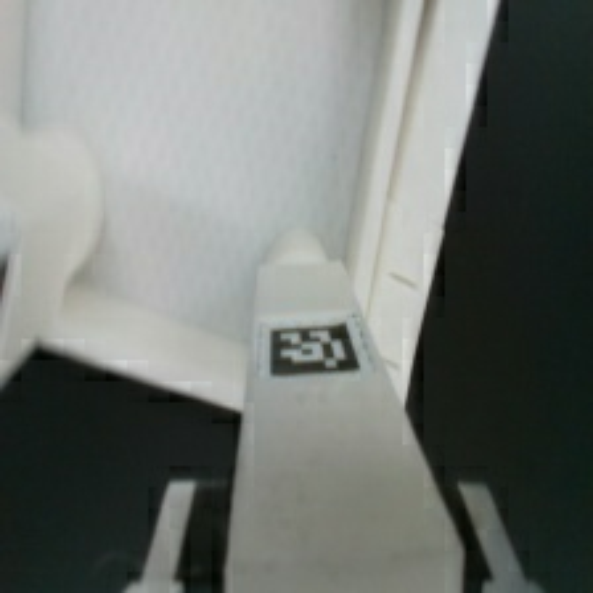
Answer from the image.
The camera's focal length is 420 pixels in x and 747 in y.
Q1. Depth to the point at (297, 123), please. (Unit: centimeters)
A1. 18.0 cm

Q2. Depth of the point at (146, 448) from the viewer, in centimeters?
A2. 20.1 cm

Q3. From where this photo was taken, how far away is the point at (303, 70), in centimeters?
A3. 17.7 cm

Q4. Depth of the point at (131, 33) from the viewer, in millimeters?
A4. 171 mm

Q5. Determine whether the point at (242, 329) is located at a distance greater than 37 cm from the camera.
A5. Nope

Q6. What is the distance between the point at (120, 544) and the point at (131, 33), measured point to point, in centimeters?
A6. 13.7 cm

